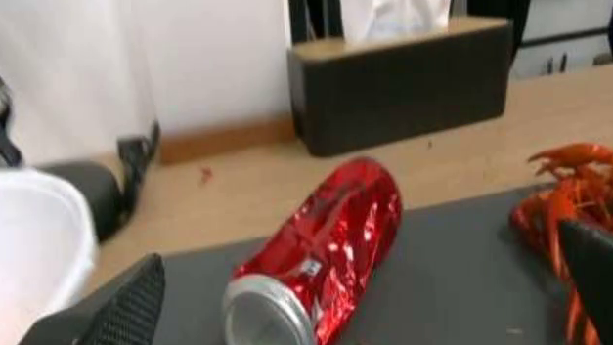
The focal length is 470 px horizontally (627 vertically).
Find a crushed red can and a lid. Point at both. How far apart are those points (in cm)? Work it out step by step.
Crushed red can: pixel (294, 295), depth: about 22.9 cm
Lid: pixel (268, 324), depth: about 23.9 cm
Gap across the image: about 1.9 cm
Depth gap = 23.9 - 22.9 = 1.0 cm
Total distance = sqrt(gap across the image^2 + depth gap^2) = sqrt(1.9^2 + 1.0^2) = 2.1 cm
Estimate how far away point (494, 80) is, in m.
0.52
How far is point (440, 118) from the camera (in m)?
0.52
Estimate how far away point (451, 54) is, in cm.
49.4
